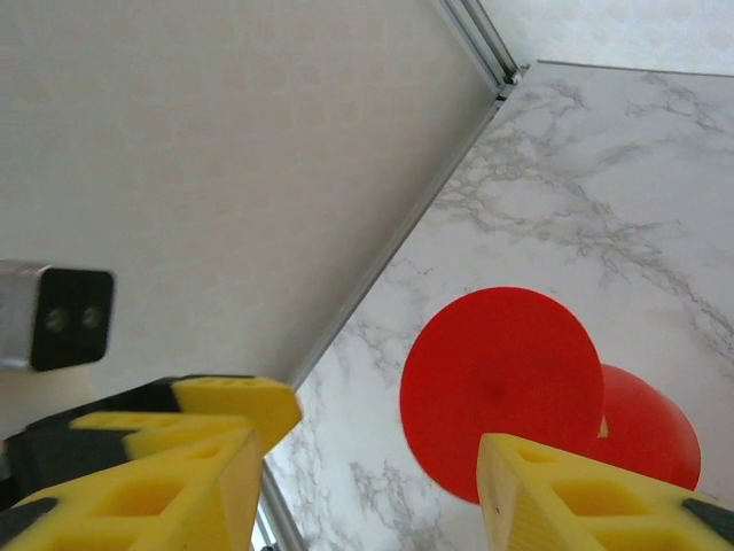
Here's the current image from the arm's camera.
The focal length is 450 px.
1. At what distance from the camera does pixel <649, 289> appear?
42.4 cm
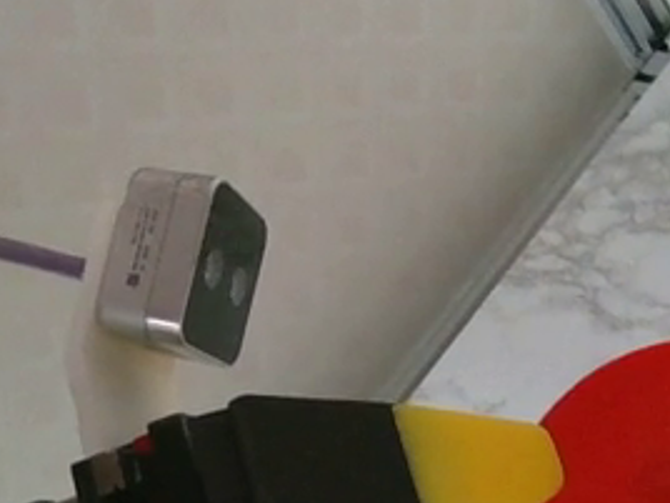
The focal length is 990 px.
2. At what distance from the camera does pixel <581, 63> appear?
82.9 cm
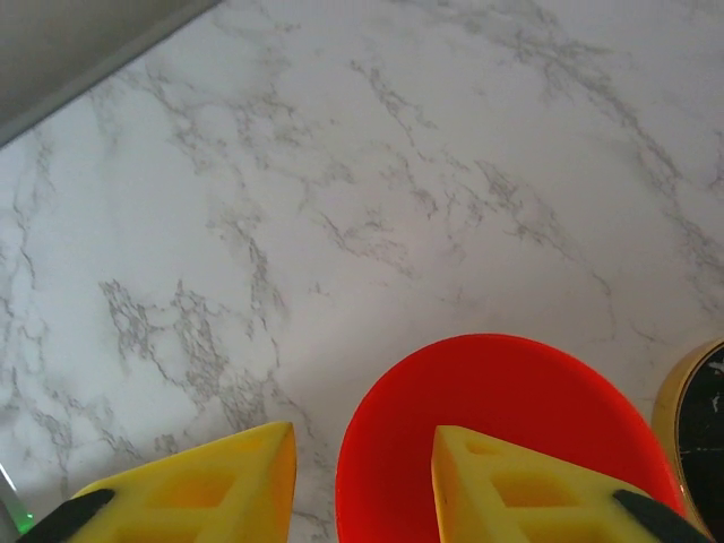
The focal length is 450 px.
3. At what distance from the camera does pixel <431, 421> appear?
11.9 cm
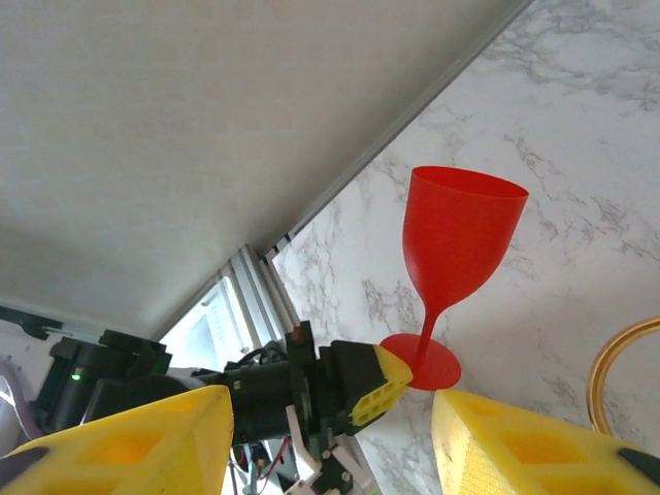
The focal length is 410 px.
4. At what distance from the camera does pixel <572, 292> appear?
39.8 cm
